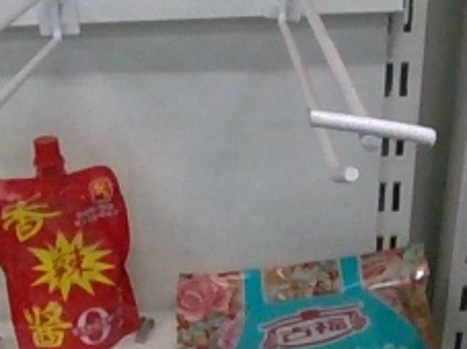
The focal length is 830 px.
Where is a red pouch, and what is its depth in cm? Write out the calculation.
Position in the image: (60, 230)
Edges: (1, 264), (128, 230)
Span in pixels = √((128 − 1)² + (264 − 230)²) = 131 px
True span ≈ 9.4 cm
Depth = focal length × true span ÷ span in pixels = 830 × 9.4 ÷ 131 = 59.6 cm
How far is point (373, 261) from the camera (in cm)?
67.1
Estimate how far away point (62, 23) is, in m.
0.533
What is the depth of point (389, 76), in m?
0.620
